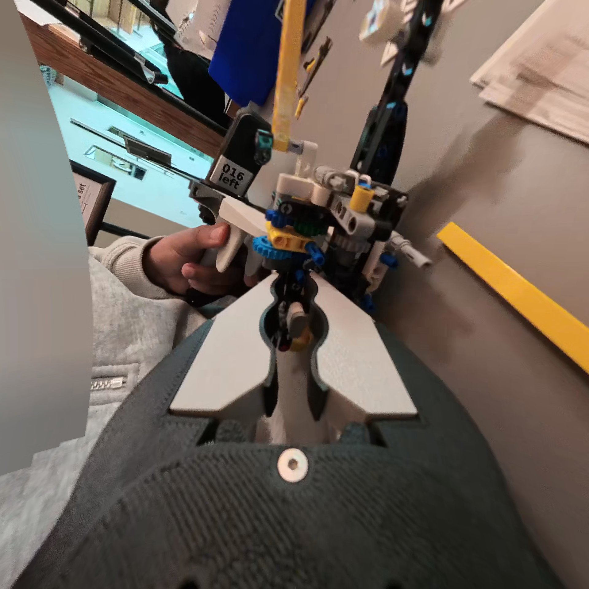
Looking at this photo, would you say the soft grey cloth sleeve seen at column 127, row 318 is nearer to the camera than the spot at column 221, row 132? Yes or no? Yes.
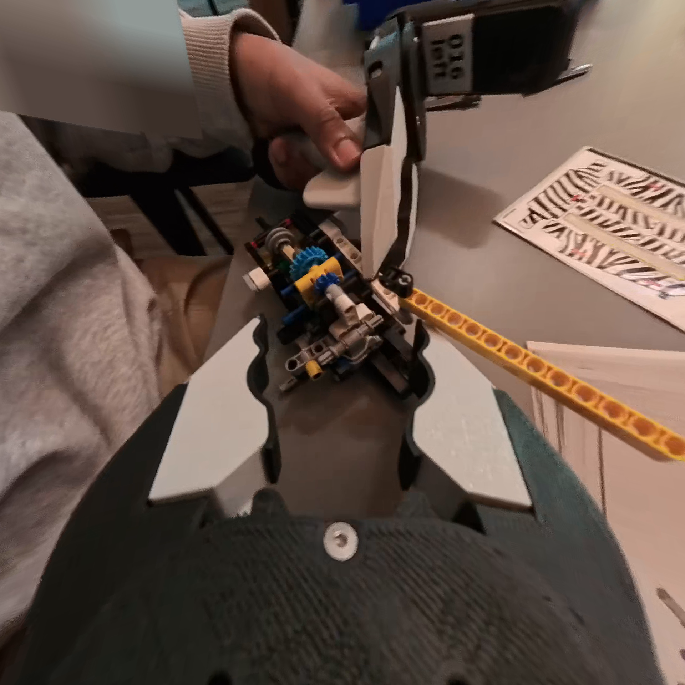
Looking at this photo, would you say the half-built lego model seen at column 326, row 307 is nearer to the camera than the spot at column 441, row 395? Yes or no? No.
